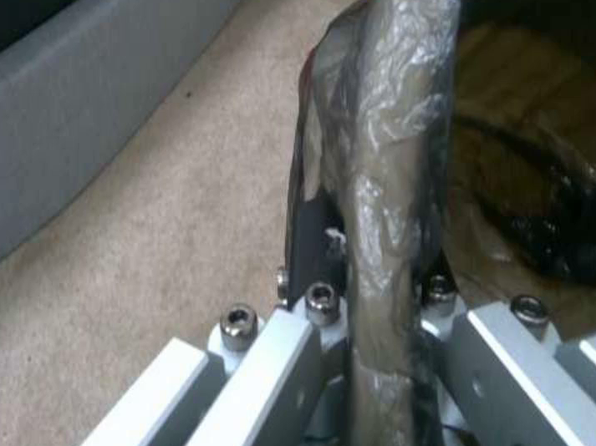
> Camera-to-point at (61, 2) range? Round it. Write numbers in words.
Fifty-one centimetres.
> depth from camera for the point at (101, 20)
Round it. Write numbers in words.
Fifty-four centimetres.
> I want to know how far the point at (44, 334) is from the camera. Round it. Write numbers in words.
Fifty centimetres.
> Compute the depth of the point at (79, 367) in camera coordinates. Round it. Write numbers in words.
Forty-eight centimetres.
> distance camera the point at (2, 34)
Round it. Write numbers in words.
Forty-seven centimetres.
